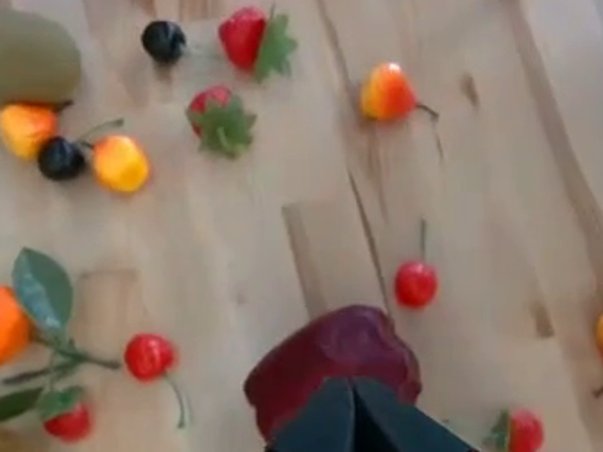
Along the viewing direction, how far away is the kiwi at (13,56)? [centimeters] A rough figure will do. 31
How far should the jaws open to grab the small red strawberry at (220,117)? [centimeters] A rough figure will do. 4
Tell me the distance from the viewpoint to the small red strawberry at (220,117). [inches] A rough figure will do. 12
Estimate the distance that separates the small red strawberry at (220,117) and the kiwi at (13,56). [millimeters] 116
